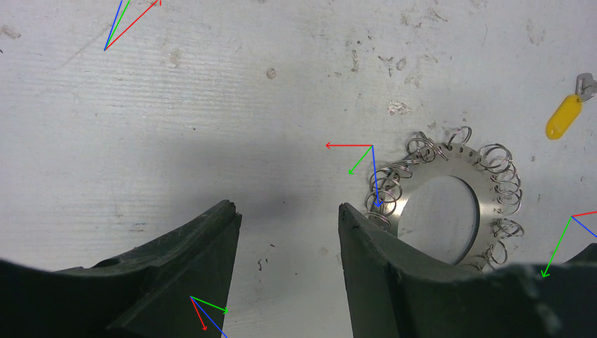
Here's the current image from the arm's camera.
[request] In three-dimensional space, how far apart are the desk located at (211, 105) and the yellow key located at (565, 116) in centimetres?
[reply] 32.3
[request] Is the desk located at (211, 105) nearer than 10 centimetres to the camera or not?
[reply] no
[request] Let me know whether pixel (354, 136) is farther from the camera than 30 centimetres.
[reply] no
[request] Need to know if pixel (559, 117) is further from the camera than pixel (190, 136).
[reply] yes
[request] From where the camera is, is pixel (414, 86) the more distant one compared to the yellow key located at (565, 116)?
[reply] no
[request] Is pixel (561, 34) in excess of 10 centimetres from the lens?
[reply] yes
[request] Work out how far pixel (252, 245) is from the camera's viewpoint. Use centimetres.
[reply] 21.1
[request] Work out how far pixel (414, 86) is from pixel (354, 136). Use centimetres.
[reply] 6.3
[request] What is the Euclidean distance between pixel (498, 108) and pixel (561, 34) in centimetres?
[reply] 9.5
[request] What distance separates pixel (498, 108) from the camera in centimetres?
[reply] 26.1
